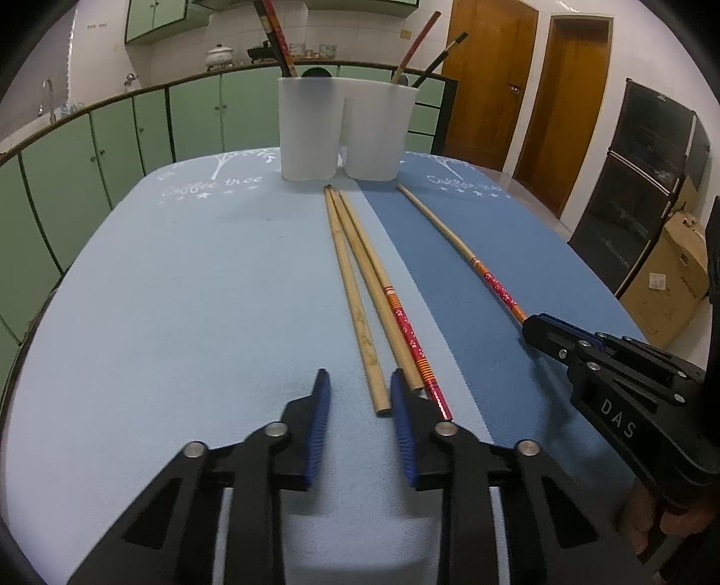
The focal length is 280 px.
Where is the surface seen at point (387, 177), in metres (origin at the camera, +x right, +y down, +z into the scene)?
(0.033, -0.156, 0.309)

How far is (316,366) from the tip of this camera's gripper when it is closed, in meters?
0.02

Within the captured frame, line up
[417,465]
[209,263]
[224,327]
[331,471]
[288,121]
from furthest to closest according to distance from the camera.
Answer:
[288,121] → [209,263] → [224,327] → [331,471] → [417,465]

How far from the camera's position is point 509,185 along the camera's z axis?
210.9 centimetres

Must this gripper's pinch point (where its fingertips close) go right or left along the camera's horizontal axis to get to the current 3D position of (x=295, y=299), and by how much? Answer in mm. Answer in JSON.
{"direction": "left", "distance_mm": 38}

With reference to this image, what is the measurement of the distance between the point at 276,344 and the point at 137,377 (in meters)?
0.08

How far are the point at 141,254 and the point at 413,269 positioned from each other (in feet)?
0.74

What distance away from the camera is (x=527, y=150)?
81.77 inches

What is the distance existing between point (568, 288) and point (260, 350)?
0.26m

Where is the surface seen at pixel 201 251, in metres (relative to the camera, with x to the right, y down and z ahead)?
(-0.123, -0.042, 0.185)

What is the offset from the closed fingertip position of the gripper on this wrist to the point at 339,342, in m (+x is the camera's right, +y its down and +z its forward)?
(-0.010, -0.016, 0.013)

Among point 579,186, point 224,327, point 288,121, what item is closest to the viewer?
point 224,327

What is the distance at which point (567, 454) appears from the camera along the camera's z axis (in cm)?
10.3

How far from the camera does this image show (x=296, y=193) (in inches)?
10.35

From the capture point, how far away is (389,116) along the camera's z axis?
0.24 meters

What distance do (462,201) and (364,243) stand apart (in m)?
0.17

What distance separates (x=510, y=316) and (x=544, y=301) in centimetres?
4.9

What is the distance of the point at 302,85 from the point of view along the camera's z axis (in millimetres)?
199

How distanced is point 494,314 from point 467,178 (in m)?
0.29

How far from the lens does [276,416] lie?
0.11 metres

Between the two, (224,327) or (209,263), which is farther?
(209,263)

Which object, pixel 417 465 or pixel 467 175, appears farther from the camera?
pixel 467 175

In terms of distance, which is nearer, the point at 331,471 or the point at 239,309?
the point at 331,471

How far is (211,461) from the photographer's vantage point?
64 mm

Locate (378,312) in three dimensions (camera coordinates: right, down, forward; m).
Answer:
(0.010, 0.003, 0.158)

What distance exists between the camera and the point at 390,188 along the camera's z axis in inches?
11.58

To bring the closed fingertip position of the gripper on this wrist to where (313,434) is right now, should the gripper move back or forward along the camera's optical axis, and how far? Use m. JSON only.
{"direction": "back", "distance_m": 0.049}
